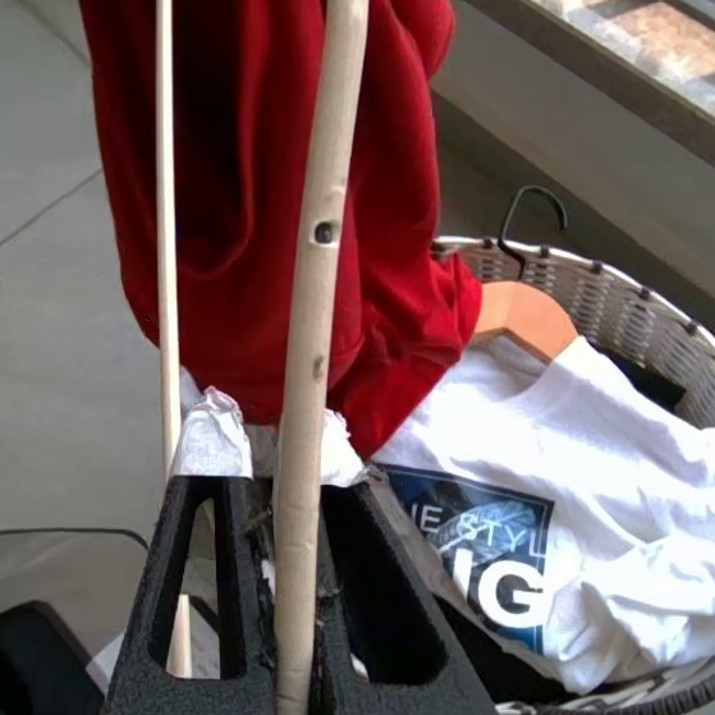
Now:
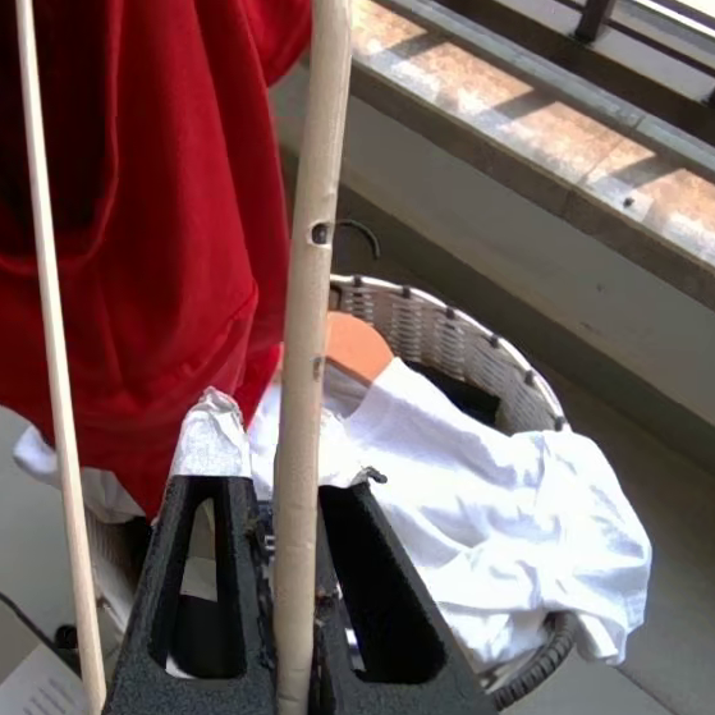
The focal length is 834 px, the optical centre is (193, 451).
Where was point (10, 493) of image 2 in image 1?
[143, 435]
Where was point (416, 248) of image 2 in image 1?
[598, 224]
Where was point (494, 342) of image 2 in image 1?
[691, 329]
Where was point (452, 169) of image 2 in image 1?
[645, 141]
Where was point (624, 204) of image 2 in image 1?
out of view
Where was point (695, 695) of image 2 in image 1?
out of view
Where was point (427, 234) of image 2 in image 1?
[602, 210]
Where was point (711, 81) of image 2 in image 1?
out of view
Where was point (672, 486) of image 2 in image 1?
out of view
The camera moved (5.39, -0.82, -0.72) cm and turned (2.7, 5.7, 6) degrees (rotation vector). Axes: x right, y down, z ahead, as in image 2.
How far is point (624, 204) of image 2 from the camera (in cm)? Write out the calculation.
Same point in image 1: out of view, so can't triangulate
Estimated depth ≈ 71.9 cm
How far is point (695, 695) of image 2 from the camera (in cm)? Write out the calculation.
Same point in image 1: out of view, so can't triangulate
Estimated depth ≈ 81.8 cm
